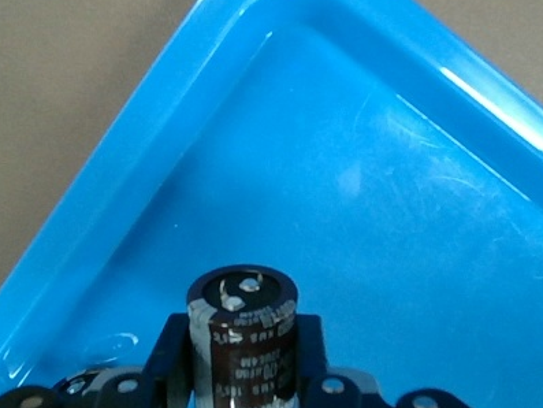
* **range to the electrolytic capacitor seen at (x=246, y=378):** 13.6 cm.
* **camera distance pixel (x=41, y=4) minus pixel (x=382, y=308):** -2.9 cm.
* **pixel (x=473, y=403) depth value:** 22.9 cm.
